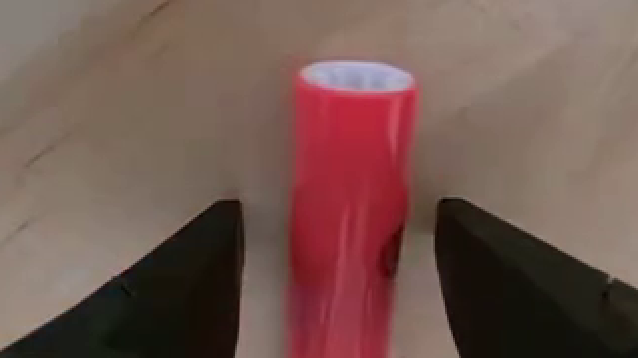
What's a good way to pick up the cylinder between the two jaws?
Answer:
Squeeze gently on its opposite sides.
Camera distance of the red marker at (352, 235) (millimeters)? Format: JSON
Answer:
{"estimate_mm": 98}
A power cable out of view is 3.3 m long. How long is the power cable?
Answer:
3.3 m
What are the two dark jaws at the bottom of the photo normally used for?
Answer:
They close together to grip and hold things.
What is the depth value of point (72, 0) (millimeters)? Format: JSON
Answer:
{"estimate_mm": 91}
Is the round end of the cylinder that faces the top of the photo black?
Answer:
No, that end is whitish.
